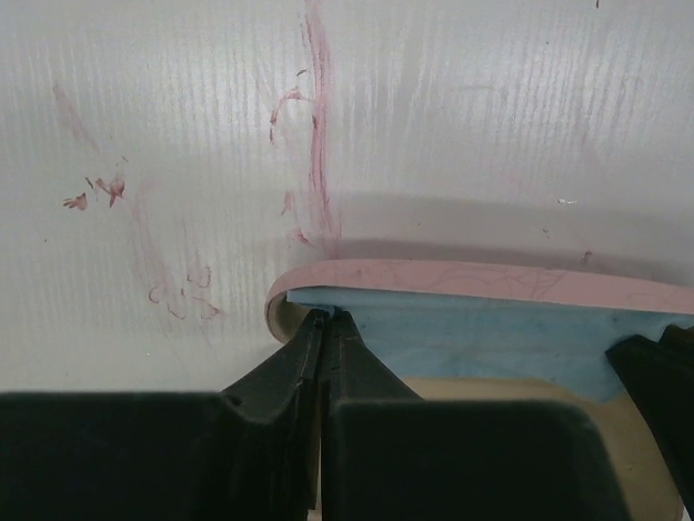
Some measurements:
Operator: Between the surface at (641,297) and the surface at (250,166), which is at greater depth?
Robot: The surface at (250,166)
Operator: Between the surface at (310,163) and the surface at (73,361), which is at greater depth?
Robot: The surface at (73,361)
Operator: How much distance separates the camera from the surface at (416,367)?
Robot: ~17.6 cm
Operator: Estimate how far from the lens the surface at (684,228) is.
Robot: ~16.7 cm
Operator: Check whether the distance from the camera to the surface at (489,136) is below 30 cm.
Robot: Yes
